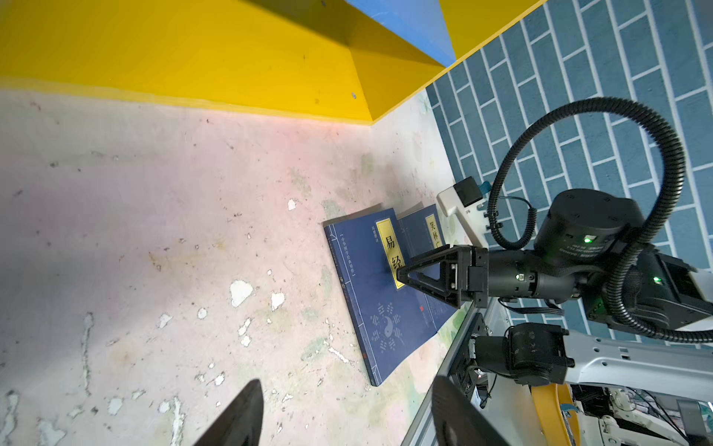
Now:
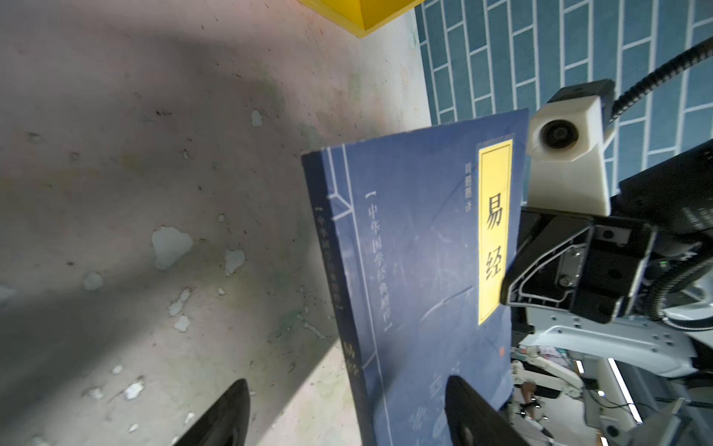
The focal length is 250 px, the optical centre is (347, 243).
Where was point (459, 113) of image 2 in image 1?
[479, 157]
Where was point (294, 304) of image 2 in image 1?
[321, 332]
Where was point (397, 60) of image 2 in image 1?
[407, 129]
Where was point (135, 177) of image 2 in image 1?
[223, 253]
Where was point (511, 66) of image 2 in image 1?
[521, 111]
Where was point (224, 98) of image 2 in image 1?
[271, 197]
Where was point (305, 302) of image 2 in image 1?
[329, 332]
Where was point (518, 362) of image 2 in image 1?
[610, 418]
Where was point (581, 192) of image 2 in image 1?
moved
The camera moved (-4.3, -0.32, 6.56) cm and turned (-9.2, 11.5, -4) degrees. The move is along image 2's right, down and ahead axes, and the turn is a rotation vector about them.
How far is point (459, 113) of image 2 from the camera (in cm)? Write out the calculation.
In image 1: (479, 157)
Lens distortion: small, but non-square pixels can throw off triangulation
Estimated depth ≈ 62.1 cm
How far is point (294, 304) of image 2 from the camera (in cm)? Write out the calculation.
In image 1: (321, 332)
Lens distortion: small
With the camera's turn undone = (321, 332) rotated by (9.2, -11.5, 4) degrees = (266, 288)
Shift in x = 266 − 294 = -28 px
Pixels from centre = 266 − 347 = -81 px
Depth = (focal length × move right − pixels from centre × move ahead) / shift = (250 × (-4.3) − (-81) × 6.56) / (-28) = (-1075 − (-531.36)) / (-28) = -543.64 / (-28) = 19.4 cm
